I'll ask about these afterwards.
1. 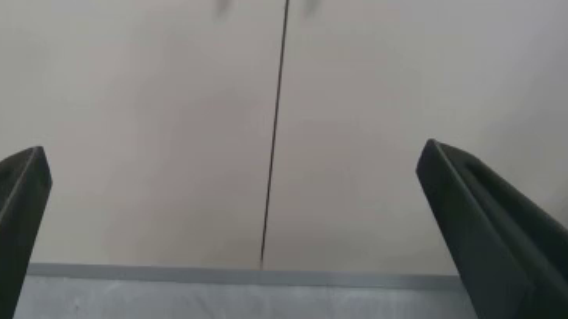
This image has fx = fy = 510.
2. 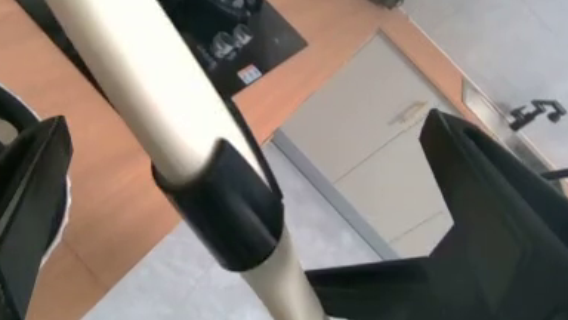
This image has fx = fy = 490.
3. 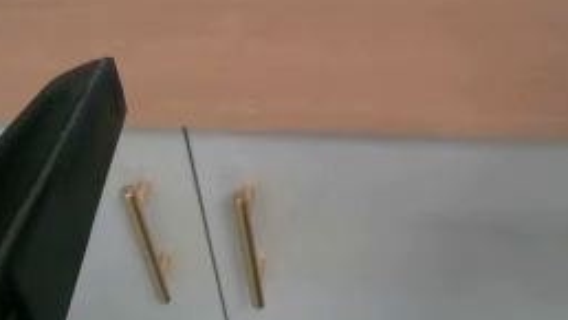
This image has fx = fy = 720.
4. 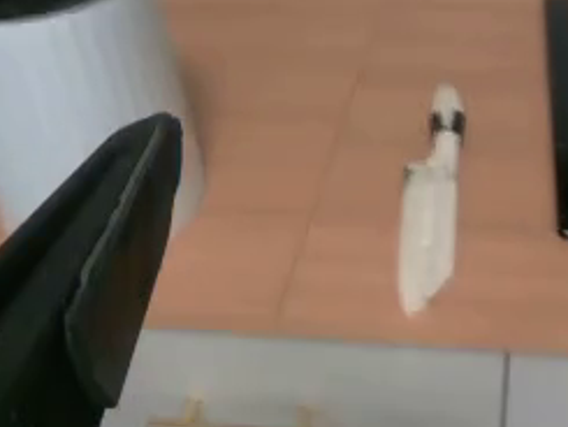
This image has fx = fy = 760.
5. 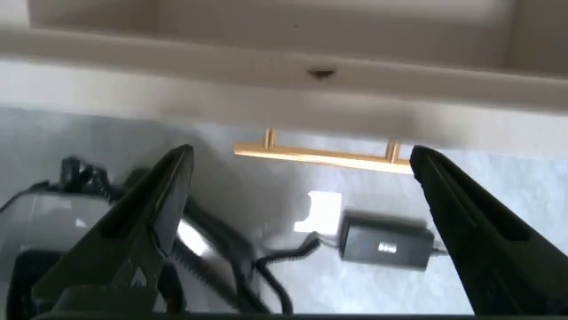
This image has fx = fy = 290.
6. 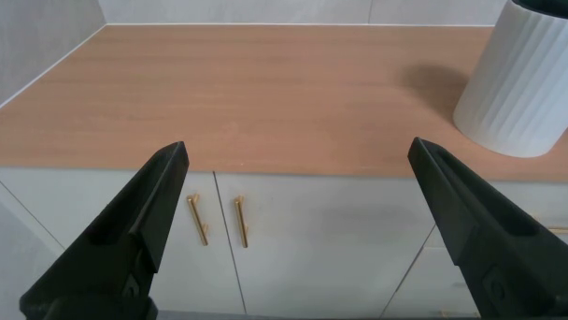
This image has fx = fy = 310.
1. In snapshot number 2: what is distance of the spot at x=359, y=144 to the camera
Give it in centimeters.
185.5 centimeters
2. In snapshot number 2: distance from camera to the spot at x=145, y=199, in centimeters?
54.2 centimeters
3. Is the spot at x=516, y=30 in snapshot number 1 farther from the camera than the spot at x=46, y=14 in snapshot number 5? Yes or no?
yes
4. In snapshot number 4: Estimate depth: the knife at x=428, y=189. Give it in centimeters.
56.8 centimeters
